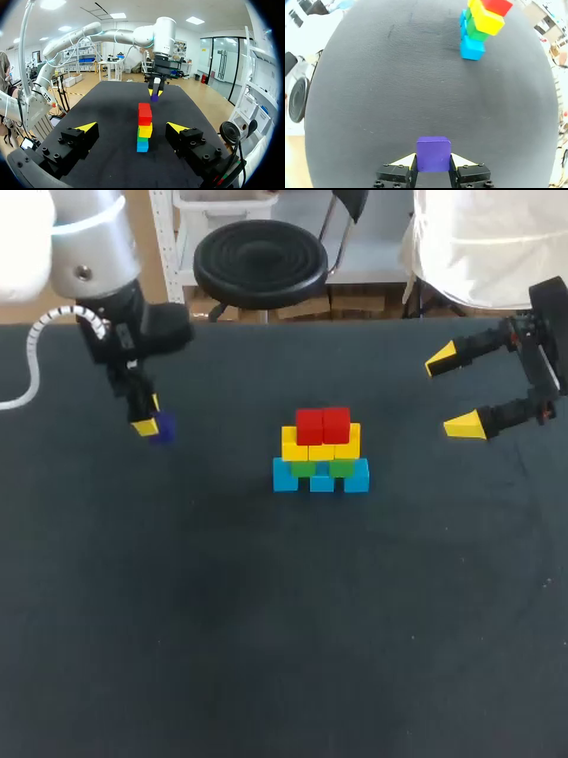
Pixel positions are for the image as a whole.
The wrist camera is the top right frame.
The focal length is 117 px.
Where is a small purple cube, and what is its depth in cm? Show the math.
Pixel: (433, 154)
Edges: (416, 154), (450, 154)
Size in pixels = 450 − 416 = 34 px
Real size ≈ 3.1 cm
Depth = focal length × real size ÷ size in pixels = 117 × 3.1 ÷ 34 = 10.7 cm
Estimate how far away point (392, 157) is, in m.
0.15
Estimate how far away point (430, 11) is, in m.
0.19
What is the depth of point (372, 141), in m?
0.15
